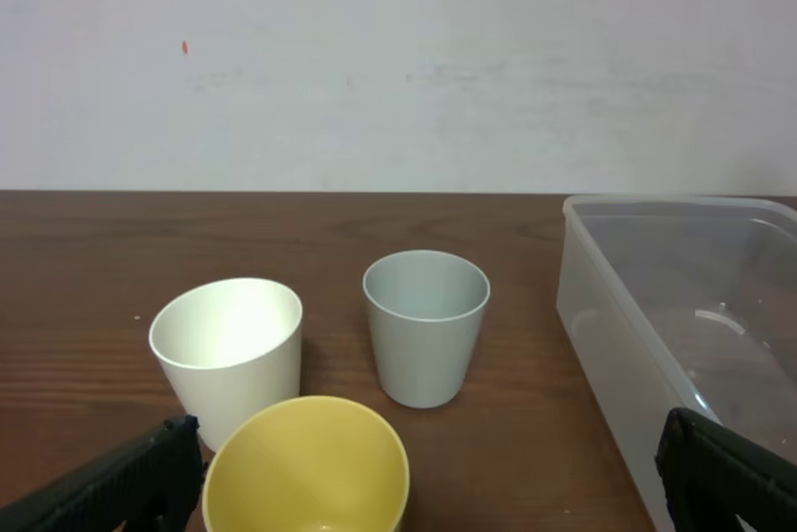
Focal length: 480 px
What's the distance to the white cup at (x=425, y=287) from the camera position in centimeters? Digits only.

32.9

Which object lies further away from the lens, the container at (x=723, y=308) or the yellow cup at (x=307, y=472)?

container

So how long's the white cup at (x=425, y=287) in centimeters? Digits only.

10.2

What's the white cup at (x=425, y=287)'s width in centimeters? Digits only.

6.3

